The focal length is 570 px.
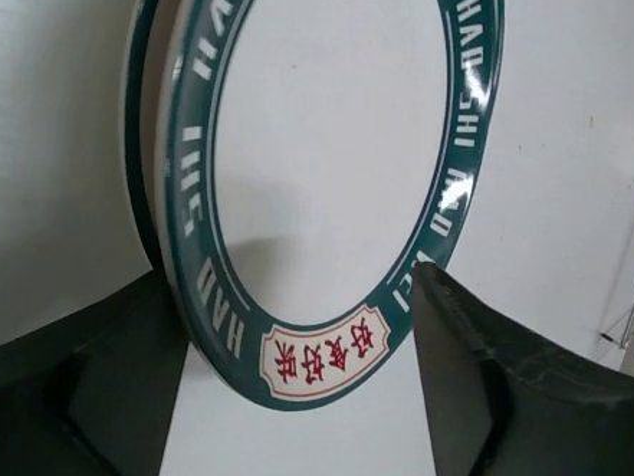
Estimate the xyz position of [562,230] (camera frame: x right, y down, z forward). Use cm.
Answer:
(20.0, -0.6, 45.6)

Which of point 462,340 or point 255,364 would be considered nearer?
point 462,340

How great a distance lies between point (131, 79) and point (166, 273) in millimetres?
44

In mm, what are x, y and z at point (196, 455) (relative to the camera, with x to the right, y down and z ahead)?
(-44, 80, 212)

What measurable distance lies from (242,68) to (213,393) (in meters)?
0.12

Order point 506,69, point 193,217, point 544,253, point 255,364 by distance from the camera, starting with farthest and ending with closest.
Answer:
point 544,253 → point 506,69 → point 255,364 → point 193,217

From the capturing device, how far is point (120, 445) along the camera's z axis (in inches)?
3.98

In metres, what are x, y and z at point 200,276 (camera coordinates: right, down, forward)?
(-0.027, 0.009, 0.130)

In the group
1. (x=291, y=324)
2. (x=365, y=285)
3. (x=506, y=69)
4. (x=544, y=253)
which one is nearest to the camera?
(x=291, y=324)

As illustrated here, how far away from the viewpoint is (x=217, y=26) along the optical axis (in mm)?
112

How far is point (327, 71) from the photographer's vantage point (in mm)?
190

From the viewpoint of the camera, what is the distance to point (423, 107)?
0.23 metres

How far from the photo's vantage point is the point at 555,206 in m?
0.42

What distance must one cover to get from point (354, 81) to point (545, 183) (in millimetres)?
240

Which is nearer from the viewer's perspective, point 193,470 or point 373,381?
point 193,470

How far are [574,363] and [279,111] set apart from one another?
0.13 m

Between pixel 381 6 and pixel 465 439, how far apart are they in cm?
15.2

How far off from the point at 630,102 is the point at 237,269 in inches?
17.74

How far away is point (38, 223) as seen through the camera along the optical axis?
0.449 ft

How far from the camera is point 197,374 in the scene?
0.20 meters

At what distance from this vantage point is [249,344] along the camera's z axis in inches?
6.50

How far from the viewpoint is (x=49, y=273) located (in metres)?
0.14

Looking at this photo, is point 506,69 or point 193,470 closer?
point 193,470
